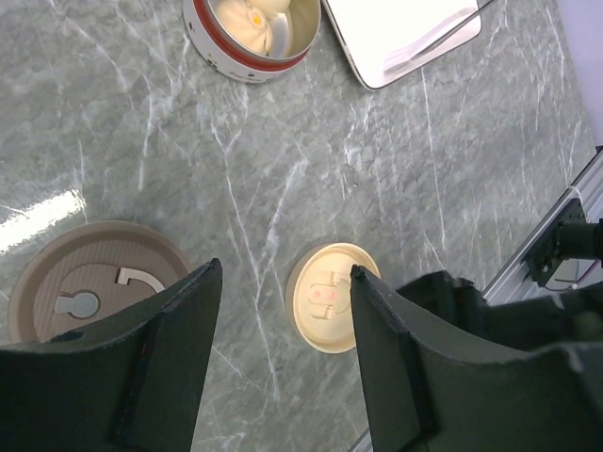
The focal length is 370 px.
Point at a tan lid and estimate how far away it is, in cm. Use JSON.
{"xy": [317, 298], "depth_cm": 39.3}
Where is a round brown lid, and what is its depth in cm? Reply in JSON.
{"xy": [105, 266], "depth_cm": 24.2}
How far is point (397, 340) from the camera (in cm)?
7.9
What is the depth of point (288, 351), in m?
0.382
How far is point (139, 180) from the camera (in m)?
0.309
